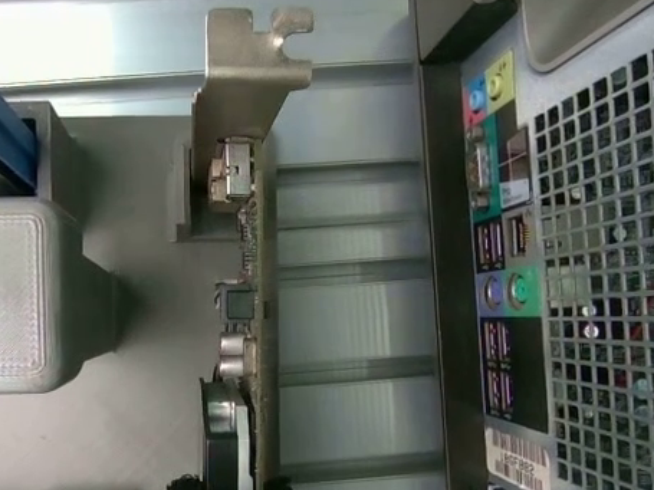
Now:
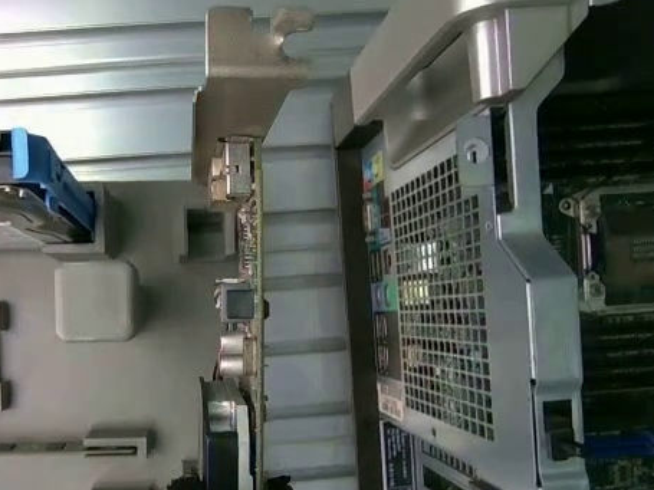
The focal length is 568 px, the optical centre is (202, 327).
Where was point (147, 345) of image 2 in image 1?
[127, 363]
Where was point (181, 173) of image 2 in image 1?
[182, 106]
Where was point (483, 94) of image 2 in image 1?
out of view
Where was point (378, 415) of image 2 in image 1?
[487, 478]
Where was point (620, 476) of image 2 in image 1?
out of view
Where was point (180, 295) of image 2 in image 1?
[178, 292]
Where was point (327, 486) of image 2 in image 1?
out of view
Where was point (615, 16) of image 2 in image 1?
out of view
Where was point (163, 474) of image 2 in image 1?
out of view
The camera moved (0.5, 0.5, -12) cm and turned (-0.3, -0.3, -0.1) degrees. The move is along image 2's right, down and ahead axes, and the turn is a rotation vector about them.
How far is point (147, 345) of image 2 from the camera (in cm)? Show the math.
Match in image 1: (127, 363)
Lens distortion: small
Without the rotation = (127, 363) rotated by (0.3, 0.3, 0.1) degrees = (130, 360)
Parallax in x = 130 - 147 = -17 px
Pixels from centre = 130 - 202 = -72 px
Depth = (focal length * move right - pixels from centre * move ahead) / parallax = (568 * 0.5 - (-72) * (-12)) / (-17) = (284 - 864) / (-17) = -580 / (-17) = 34.1 cm
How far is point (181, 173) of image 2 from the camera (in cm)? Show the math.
Match in image 1: (182, 106)
Lens distortion: small
Without the rotation = (182, 106) rotated by (0.3, 0.3, 0.1) degrees = (185, 103)
Parallax in y = 103 - 173 = -70 px
Pixels from centre = 103 - 327 = -224 px
Depth = (focal length * move down - pixels from centre * move ahead) / parallax = (568 * 0.5 - (-224) * (-12)) / (-70) = (284 - 2688) / (-70) = -2404 / (-70) = 34.3 cm
